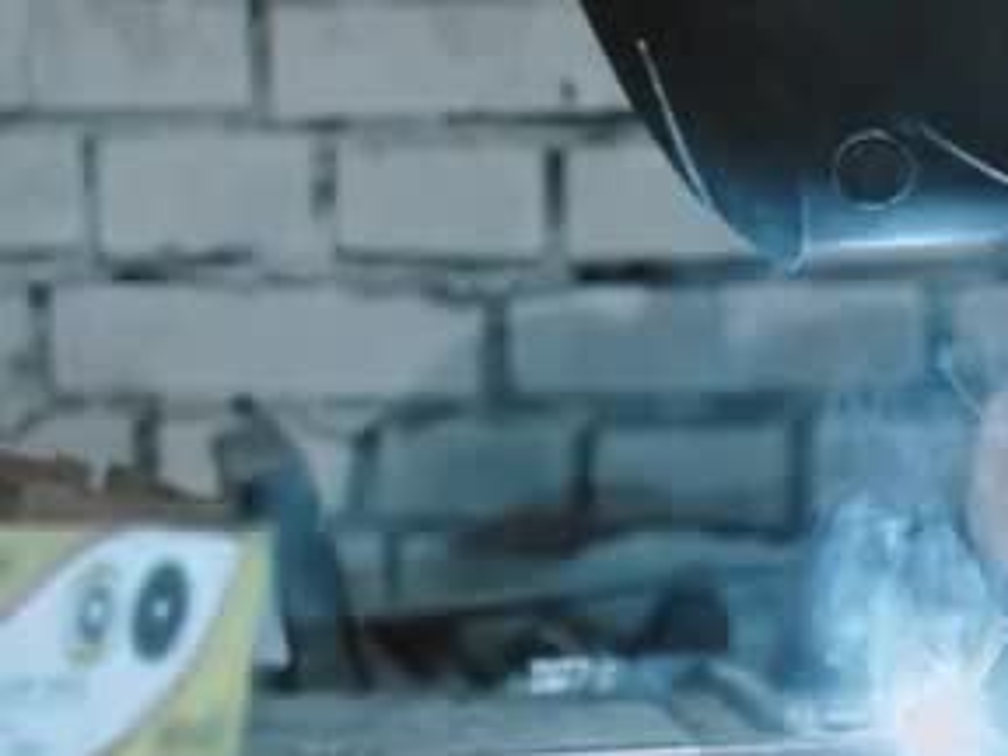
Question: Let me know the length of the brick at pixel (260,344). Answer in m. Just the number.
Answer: 0.26

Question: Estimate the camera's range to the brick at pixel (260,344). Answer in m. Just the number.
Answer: 2.62

